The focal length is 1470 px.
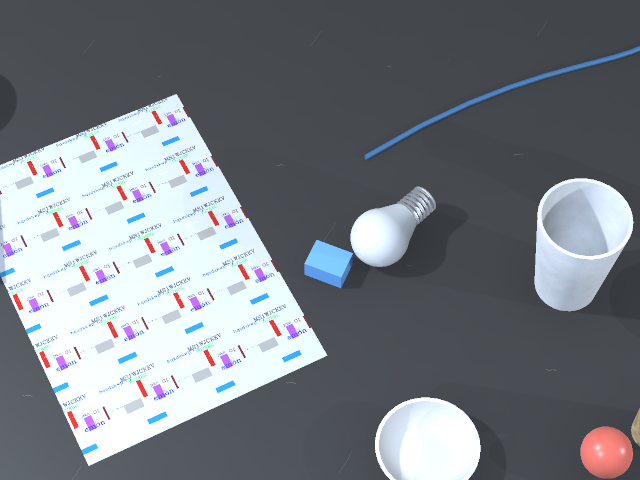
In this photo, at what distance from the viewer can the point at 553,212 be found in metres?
1.178

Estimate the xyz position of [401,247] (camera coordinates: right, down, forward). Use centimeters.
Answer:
(6.7, 0.6, 120.8)

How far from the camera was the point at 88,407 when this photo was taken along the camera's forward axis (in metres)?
1.170

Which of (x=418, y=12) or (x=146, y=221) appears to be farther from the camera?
(x=418, y=12)

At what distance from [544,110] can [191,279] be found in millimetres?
357

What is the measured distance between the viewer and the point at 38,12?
1.378m

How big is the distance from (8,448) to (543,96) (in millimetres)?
564

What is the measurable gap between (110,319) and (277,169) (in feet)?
0.662

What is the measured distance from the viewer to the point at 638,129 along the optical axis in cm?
131.1

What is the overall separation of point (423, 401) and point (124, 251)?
289 mm

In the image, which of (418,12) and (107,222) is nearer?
(107,222)

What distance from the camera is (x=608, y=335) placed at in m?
1.205

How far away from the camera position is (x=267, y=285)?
1.227 m

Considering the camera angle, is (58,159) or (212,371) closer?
(212,371)

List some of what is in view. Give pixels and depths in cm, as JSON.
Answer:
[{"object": "bulb", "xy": [390, 228], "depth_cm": 120.2}, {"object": "block", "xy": [328, 263], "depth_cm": 121.7}]

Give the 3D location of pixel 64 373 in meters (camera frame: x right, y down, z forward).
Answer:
(-0.207, 0.108, 1.185)

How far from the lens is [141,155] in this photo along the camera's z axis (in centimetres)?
129.5

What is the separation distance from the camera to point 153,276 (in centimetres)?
123.2
